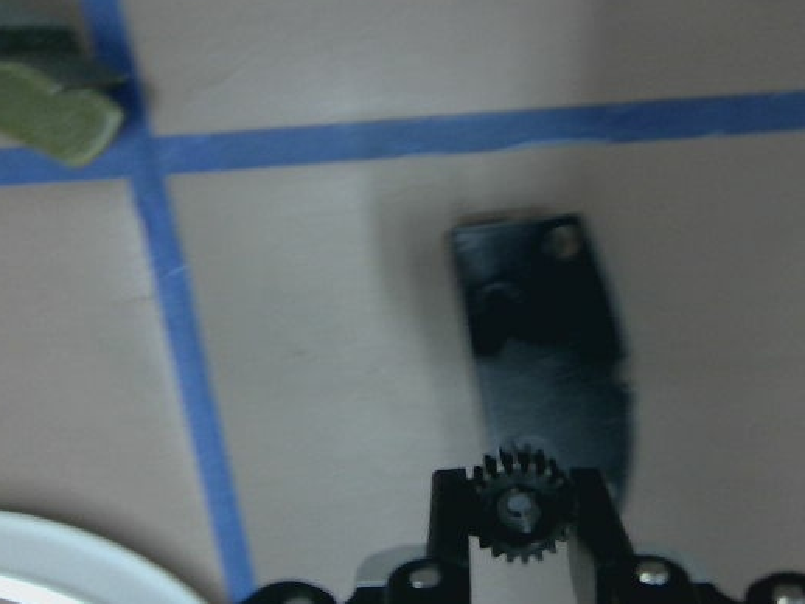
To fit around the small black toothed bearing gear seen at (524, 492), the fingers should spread 1.9 cm.
